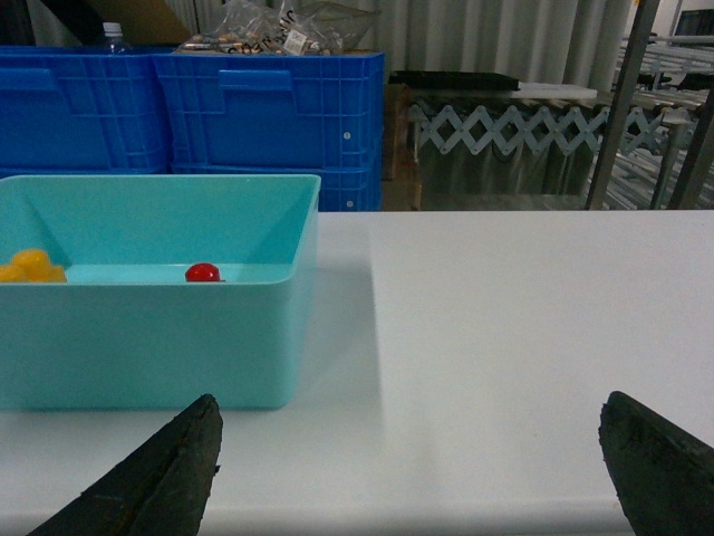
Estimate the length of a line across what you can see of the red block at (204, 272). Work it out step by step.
True size: about 2.6 cm
Endpoints: (185, 272), (219, 272)
Size in pixels = 219 - 185 = 34 px
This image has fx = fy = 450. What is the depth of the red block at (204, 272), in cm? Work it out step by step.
Distance from the camera = focal length * true size / size in pixels = 450 * 2.6 / 34 = 34.4 cm
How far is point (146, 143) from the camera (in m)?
0.660
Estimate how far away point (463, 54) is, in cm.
202.6
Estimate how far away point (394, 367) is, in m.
0.350
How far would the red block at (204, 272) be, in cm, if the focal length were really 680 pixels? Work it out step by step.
Distance from the camera = focal length * true size / size in pixels = 680 * 2.6 / 34 = 52.0 cm
